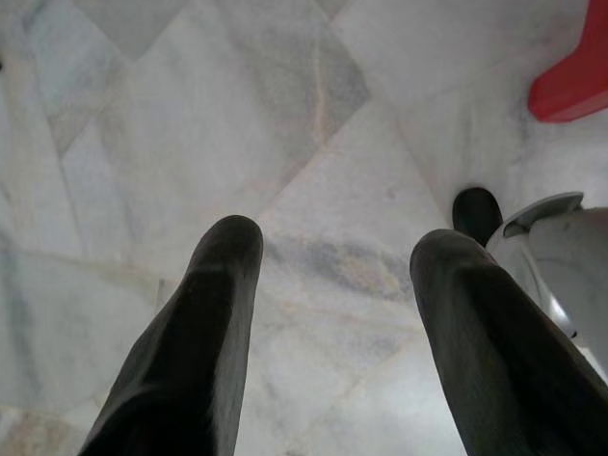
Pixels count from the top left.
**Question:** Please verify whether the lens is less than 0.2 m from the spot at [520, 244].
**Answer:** No

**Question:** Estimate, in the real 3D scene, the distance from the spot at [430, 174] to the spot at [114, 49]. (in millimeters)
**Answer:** 572 mm

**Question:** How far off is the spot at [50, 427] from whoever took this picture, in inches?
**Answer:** 31.2 in

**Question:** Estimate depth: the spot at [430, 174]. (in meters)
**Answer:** 0.619 m

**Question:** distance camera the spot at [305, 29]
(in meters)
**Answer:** 0.621 m

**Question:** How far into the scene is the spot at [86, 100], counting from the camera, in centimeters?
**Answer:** 69.3 cm

